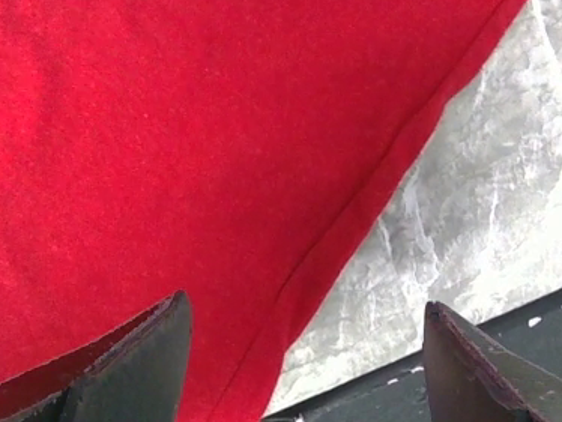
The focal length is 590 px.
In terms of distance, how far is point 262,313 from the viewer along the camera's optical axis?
0.708 ft

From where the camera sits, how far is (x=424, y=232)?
8.60 inches

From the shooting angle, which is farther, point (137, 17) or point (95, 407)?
point (137, 17)

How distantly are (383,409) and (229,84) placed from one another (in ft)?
0.461

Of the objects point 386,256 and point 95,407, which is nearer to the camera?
point 95,407

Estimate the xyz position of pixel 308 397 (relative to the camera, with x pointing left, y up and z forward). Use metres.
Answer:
(-0.011, -0.074, 0.231)

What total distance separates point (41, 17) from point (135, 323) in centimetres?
11.1

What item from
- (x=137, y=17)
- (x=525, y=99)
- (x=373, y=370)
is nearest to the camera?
(x=137, y=17)

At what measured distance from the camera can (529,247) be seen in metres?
0.224

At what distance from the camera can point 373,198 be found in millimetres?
209

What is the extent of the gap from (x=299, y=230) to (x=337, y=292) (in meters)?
0.030

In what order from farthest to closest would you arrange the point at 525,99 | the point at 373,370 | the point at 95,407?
the point at 373,370 > the point at 525,99 > the point at 95,407

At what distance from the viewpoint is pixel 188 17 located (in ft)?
0.626

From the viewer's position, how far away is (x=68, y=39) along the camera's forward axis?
18.9 centimetres

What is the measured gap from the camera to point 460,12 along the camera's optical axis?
0.198m

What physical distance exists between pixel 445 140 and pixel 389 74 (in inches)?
1.27

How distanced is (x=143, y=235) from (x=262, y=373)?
0.066m

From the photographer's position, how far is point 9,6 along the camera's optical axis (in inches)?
7.31

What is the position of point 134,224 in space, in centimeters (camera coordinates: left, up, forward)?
(5.0, -0.5, 20.5)

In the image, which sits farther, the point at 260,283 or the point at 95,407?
the point at 260,283

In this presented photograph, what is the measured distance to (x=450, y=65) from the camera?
0.661 ft

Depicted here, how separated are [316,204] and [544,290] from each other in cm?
10.3

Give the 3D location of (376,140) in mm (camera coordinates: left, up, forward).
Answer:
(-34, 25, 205)
